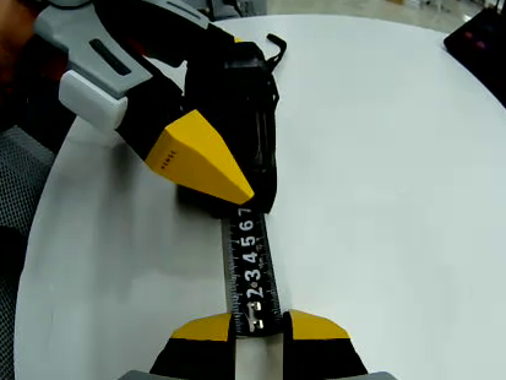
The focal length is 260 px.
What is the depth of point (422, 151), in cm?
18.8
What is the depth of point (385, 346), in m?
0.112
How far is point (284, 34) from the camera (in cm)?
33.2
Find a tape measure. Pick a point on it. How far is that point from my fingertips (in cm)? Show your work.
Where the fingertips would meet: pixel (268, 304), depth ≈ 12.5 cm
Tape measure: pixel (255, 310), depth ≈ 11.0 cm
Forward = object depth - fingertip depth = 11.0 - 12.5 = -1.5 cm
Right of the fingertips ≈ -0.6 cm
Down from the fingertips ≈ -0.4 cm
Distance = √(forward² + right² + down²) = √((-1.5)² + (-0.6)² + (-0.4)²) = 1.7 cm
